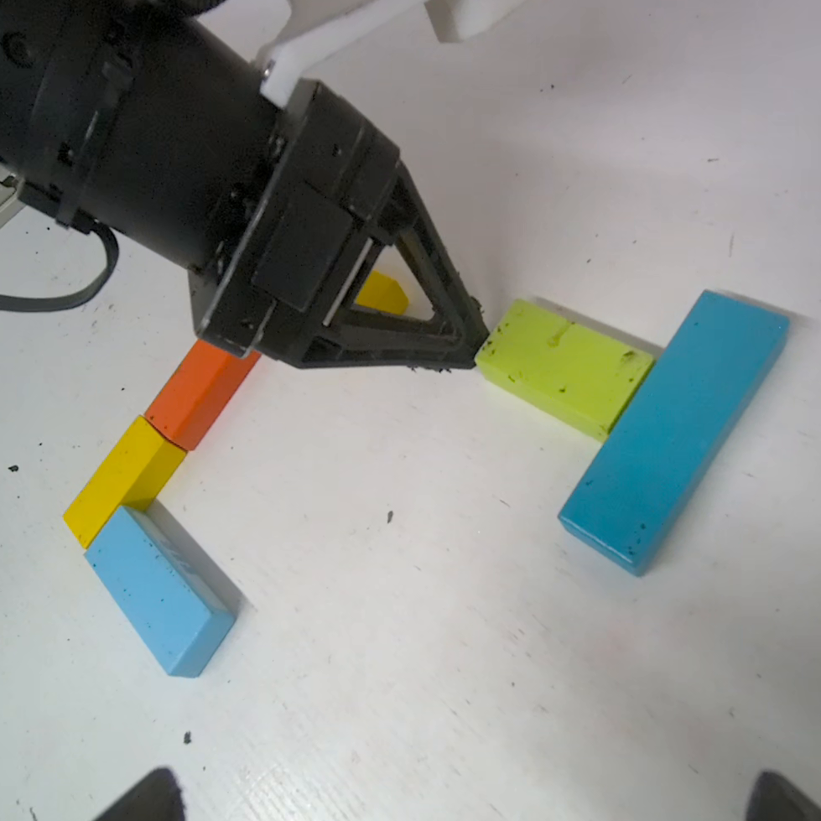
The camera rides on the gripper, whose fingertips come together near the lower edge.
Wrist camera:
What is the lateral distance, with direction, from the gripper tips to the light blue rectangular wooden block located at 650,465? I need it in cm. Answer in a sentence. Measured left/right from the fingertips, the light blue rectangular wooden block located at 650,465 sits 6.2 centimetres to the right.
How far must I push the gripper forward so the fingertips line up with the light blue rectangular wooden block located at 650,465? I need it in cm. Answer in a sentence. To be level with the light blue rectangular wooden block located at 650,465, the gripper must still advance 10.0 centimetres.
